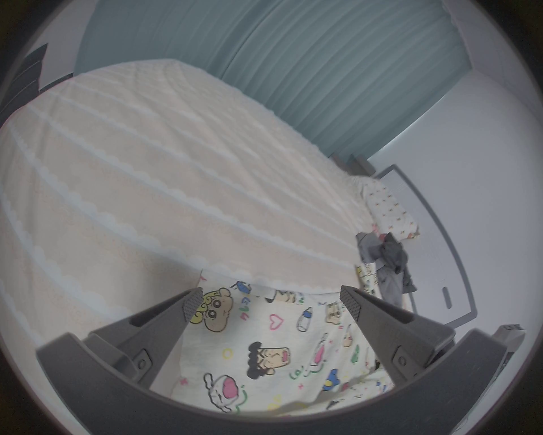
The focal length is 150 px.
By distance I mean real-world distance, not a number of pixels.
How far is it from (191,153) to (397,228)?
3.959 feet

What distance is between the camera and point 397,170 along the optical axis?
1.113 meters

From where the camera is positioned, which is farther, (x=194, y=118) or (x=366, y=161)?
(x=366, y=161)

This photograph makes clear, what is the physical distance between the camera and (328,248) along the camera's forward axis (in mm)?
336

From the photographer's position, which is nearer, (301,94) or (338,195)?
(338,195)

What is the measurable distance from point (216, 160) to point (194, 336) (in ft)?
0.899

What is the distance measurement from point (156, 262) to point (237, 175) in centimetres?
20.9

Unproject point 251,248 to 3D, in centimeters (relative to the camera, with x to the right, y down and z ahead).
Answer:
(-2.7, 4.4, 20.6)

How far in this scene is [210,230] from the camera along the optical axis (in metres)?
0.182

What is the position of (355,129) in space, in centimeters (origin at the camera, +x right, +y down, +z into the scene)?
(86.3, -89.6, 122.5)

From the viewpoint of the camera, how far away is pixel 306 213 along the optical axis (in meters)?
0.362

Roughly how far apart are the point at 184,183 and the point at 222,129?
0.235 metres

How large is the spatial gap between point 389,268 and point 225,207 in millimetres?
585

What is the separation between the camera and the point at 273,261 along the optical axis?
8.53 inches

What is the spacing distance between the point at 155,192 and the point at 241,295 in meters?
0.168

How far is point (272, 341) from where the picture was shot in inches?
5.64

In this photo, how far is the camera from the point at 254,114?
583 mm

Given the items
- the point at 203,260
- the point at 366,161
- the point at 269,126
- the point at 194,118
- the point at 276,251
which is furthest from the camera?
the point at 366,161

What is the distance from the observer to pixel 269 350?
134 mm

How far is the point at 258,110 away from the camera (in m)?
0.679

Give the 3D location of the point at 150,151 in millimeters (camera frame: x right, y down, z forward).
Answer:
(-188, -104, 179)

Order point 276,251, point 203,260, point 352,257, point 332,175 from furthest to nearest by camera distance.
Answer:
point 332,175 → point 352,257 → point 276,251 → point 203,260

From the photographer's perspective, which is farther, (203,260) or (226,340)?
(203,260)
